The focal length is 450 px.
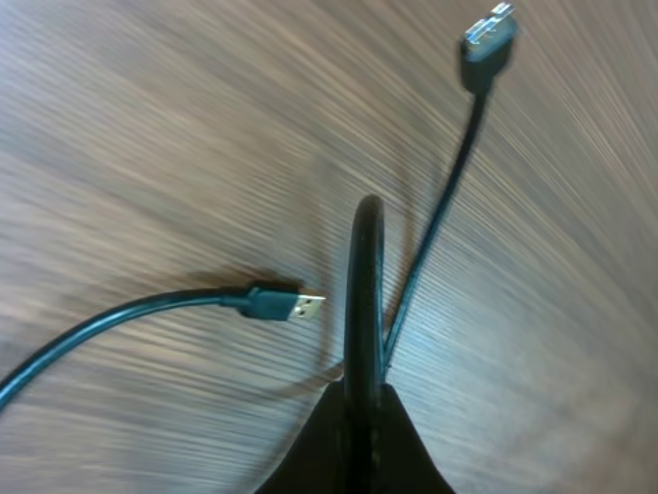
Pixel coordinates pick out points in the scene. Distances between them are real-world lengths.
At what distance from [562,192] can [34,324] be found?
0.853 ft

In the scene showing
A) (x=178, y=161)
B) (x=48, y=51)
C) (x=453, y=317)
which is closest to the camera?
(x=48, y=51)

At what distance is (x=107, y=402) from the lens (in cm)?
15.6

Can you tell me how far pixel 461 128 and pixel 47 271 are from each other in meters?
0.17

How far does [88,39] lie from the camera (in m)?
0.13

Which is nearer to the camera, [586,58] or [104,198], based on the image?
[104,198]

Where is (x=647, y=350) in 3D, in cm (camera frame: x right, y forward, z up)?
(26.5, 34.7, -8.6)

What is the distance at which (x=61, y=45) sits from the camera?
0.13 m

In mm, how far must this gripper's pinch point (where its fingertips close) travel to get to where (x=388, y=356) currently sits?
118

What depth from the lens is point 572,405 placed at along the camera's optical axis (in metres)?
0.30

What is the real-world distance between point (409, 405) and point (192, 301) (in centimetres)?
12.6

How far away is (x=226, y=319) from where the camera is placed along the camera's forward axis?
0.17 m

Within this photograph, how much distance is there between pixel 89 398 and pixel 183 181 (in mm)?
78

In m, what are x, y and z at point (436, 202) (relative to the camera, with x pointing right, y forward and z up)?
(0.051, 0.208, 0.021)

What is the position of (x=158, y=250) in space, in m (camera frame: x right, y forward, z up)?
(-0.057, 0.154, -0.001)

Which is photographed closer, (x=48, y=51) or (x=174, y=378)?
(x=48, y=51)

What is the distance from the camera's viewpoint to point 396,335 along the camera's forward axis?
0.21 m

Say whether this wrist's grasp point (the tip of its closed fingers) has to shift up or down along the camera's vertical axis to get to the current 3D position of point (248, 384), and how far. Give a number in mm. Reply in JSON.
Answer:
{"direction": "down", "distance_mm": 21}

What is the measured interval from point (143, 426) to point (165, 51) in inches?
5.02

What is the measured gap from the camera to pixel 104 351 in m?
0.15

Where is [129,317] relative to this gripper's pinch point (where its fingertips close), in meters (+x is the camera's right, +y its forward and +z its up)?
(-0.073, 0.058, 0.011)

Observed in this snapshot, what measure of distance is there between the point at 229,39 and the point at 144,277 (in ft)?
0.28

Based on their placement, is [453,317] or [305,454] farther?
[453,317]

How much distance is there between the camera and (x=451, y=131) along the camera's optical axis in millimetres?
204

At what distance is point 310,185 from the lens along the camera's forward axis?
17.6cm

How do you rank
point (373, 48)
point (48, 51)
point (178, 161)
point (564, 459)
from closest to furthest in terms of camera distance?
point (48, 51), point (178, 161), point (373, 48), point (564, 459)

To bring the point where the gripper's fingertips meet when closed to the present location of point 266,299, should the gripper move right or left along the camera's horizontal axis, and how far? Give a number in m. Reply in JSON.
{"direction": "left", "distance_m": 0.030}
